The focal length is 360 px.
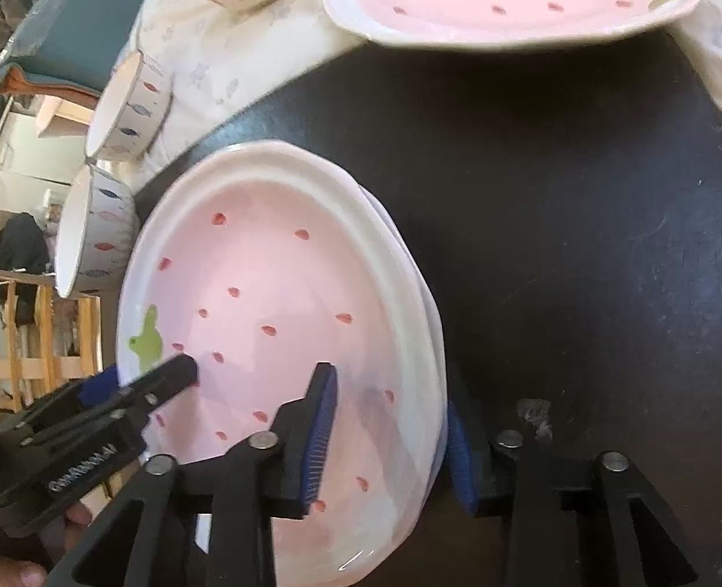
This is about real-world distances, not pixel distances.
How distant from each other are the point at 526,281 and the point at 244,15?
0.293 metres

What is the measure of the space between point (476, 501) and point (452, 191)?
0.105 m

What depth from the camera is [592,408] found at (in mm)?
97

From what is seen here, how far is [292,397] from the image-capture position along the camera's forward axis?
142mm

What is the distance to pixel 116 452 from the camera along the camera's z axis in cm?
10.2

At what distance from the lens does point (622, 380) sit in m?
0.092

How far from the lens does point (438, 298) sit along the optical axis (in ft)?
0.418

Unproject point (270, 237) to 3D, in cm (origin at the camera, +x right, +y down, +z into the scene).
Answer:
(-3.9, -2.4, 14.9)

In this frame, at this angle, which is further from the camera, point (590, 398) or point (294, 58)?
point (294, 58)

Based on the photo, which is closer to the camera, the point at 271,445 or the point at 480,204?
the point at 271,445

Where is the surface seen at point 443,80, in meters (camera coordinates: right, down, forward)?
(0.034, -0.092, 0.131)

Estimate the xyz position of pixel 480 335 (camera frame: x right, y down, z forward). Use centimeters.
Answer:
(4.2, 1.5, 11.9)

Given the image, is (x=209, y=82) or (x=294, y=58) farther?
(x=209, y=82)

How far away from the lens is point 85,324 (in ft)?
1.041

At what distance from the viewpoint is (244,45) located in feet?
0.687

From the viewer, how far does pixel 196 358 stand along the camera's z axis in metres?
0.176

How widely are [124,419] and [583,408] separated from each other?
6.57 inches

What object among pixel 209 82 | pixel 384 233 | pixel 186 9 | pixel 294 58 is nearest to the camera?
pixel 384 233

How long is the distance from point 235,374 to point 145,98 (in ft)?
0.795

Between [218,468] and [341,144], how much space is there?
0.140m

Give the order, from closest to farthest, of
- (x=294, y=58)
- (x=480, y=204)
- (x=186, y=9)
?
(x=480, y=204), (x=294, y=58), (x=186, y=9)

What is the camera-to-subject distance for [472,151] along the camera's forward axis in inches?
4.87

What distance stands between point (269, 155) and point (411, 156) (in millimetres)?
57
